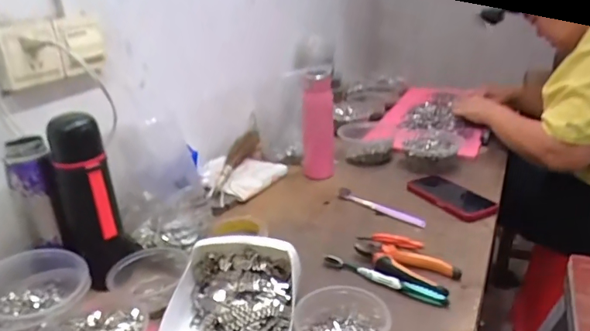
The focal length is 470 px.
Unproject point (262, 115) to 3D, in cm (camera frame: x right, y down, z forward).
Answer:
(-7.2, -11.2, 104.9)

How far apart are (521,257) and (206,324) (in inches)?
55.24

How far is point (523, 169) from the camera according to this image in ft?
3.736

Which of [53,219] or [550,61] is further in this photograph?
[550,61]

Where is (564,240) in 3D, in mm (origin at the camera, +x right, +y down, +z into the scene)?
(770, 214, 1335)

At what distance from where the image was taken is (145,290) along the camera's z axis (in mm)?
657

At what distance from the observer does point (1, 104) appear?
2.118 ft

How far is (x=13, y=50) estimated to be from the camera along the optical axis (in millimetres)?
637

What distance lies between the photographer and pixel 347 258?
0.707 meters

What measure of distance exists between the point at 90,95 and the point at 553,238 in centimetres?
126.4

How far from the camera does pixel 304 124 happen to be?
3.320ft

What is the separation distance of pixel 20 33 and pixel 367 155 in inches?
27.13

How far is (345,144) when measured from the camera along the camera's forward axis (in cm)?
103.9

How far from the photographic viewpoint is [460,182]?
97.7cm

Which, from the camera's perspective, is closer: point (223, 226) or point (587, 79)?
point (223, 226)

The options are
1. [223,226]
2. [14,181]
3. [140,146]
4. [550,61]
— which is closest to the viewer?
[14,181]

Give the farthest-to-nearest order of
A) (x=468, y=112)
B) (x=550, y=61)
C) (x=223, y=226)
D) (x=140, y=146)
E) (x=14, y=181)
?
(x=550, y=61) → (x=468, y=112) → (x=223, y=226) → (x=140, y=146) → (x=14, y=181)

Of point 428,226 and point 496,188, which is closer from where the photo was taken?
point 428,226

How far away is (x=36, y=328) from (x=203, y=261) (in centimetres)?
20.7

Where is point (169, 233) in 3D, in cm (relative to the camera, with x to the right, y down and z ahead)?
(-18.7, 10.3, 69.9)

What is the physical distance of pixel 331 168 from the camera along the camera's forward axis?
1081mm

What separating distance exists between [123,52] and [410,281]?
0.629 metres
